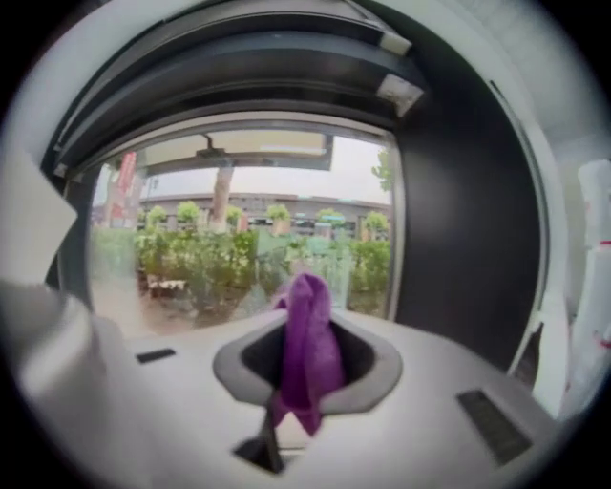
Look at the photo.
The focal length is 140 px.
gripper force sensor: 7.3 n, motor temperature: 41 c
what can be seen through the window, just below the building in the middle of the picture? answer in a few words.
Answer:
green bushes
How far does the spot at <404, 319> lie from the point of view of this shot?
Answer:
12.3 cm
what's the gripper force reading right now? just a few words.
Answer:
7.3 n
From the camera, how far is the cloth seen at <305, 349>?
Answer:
7.6 cm
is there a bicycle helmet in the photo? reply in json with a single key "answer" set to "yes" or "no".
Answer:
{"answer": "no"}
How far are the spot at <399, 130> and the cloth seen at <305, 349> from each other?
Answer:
22.5 cm
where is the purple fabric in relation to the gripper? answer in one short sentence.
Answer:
the purple fabric is in the dark opening of the gripper.
